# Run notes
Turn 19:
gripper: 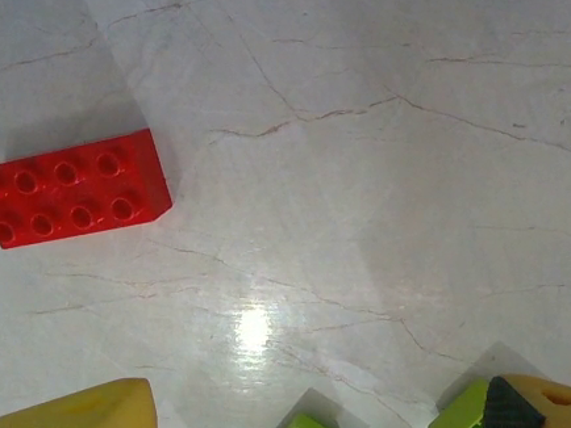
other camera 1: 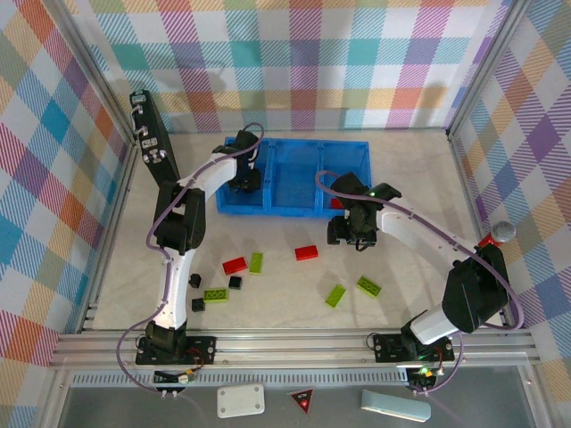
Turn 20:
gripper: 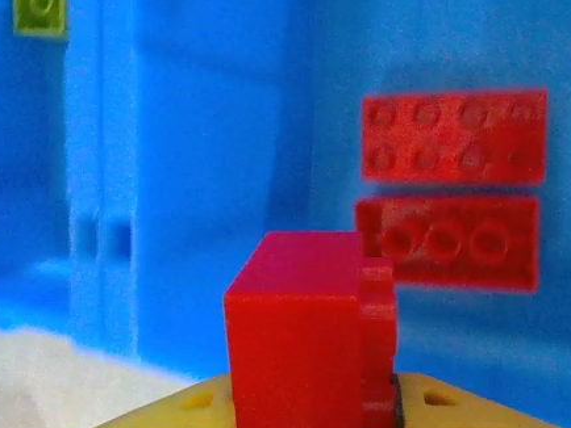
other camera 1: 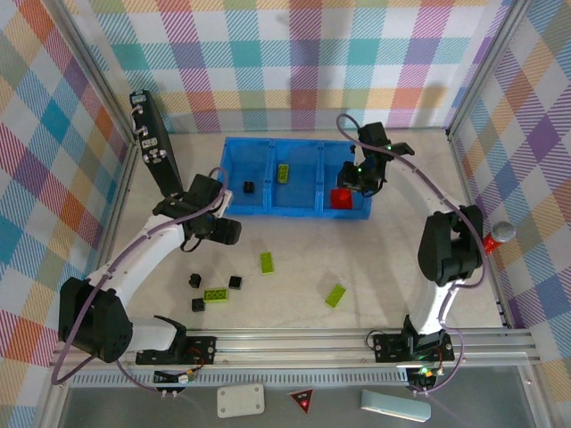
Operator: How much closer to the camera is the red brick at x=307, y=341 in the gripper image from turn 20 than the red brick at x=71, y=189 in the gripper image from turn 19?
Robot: 4.5 in
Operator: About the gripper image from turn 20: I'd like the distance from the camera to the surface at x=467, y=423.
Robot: 2.8 in
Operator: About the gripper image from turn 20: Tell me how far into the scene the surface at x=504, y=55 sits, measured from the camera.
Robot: 7.4 in
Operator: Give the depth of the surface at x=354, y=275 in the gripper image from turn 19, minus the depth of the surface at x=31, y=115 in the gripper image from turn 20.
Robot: -3.0 in
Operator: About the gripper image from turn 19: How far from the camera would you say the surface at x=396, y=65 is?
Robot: 6.9 in
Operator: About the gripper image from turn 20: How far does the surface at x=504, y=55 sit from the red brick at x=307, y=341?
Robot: 6.2 in
